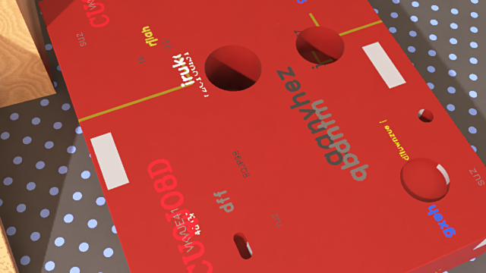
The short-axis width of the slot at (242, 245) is 5 mm.
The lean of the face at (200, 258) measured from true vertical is 90°.
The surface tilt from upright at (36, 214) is 90°.
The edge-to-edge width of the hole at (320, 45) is 25 mm.
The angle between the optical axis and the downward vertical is 30°.
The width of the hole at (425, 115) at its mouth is 7 mm.
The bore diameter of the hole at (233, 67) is 28 mm.
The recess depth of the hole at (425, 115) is 7 mm.
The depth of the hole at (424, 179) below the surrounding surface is 3 mm.
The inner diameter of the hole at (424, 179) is 22 mm.
